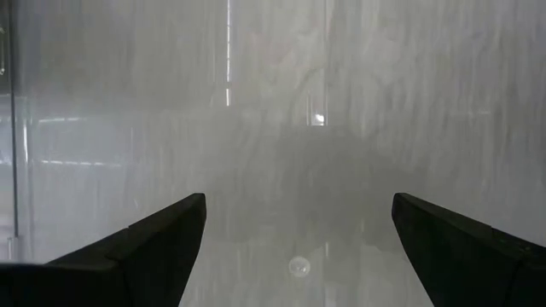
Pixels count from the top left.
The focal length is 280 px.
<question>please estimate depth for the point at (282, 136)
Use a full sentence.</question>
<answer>From where the picture was taken, the point at (282, 136) is about 13.6cm away.</answer>
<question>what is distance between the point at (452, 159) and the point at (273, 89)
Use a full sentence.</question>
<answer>The segment joining the point at (452, 159) and the point at (273, 89) has a length of 9.2cm.</answer>
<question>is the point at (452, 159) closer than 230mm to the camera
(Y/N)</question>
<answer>Y.</answer>
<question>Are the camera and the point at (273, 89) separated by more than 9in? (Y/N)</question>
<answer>N.</answer>
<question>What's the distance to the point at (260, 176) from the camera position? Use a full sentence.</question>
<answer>Relative to the camera, the point at (260, 176) sits at a depth of 13.8cm.</answer>
